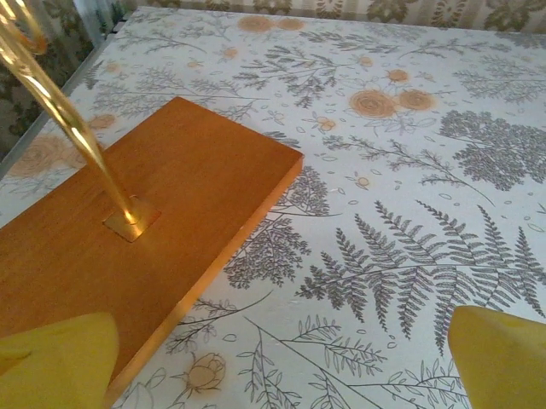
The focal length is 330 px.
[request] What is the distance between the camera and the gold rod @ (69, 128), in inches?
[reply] 6in
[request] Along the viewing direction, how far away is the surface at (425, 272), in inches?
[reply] 8in
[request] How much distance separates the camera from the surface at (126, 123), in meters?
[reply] 0.28m
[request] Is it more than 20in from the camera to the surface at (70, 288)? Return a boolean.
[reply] false
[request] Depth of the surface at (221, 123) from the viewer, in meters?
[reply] 0.25m
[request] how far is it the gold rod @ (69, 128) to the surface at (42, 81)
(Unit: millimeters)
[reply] 21mm
